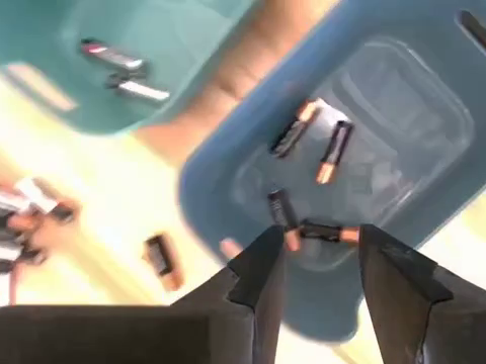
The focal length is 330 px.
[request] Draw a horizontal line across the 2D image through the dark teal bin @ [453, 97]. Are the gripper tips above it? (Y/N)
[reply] N
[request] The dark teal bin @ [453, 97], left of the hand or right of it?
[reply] right
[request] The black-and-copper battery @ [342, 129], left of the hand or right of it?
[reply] right
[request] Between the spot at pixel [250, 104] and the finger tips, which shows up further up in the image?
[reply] the spot at pixel [250, 104]
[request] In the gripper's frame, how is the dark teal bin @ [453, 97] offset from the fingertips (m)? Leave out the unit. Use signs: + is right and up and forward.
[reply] 0.112, 0.032, 0.154
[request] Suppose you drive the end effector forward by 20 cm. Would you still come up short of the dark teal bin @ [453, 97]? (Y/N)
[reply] N
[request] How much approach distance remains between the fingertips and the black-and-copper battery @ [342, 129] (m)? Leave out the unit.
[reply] 0.151
